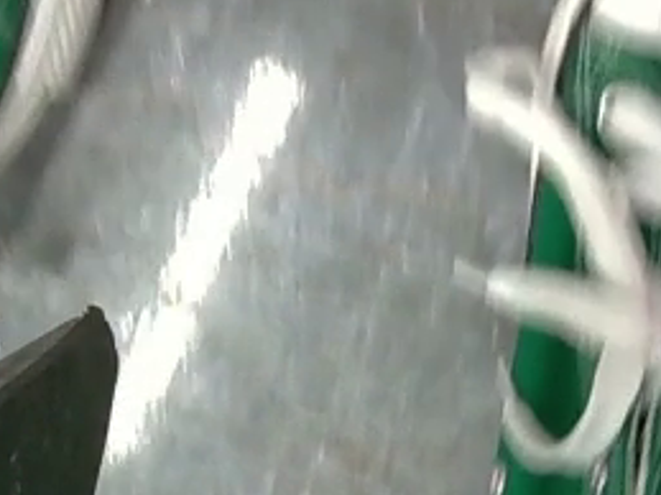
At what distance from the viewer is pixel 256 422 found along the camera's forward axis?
315mm

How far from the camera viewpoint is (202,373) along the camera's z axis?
0.319m

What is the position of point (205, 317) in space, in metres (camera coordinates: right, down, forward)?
(-0.038, 0.022, 0.317)

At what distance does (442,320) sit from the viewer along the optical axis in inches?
11.65

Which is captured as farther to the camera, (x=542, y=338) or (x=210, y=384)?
(x=210, y=384)

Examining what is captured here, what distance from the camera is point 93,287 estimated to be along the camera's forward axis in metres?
0.328

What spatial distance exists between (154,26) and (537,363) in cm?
16.0

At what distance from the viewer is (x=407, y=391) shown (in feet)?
0.986

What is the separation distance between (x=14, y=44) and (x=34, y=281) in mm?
80

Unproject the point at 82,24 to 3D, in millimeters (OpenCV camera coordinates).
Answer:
(-75, -68, 306)

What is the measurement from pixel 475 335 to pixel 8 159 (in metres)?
0.160

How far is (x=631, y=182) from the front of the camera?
0.748 ft

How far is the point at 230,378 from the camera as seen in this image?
316mm

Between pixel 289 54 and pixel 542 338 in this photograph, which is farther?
pixel 289 54

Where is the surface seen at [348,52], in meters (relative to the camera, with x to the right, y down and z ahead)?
(0.006, -0.059, 0.298)

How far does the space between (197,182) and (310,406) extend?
7.8 centimetres

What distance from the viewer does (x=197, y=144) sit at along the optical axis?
31.4 cm

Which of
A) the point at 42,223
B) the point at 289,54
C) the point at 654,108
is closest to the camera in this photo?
the point at 654,108

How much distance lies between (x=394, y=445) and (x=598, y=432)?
0.316 ft

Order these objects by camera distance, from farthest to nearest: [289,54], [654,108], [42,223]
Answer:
[42,223], [289,54], [654,108]

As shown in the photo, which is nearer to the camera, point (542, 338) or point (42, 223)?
point (542, 338)

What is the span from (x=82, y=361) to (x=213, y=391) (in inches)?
7.20

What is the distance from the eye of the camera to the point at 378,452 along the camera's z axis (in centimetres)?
30.4
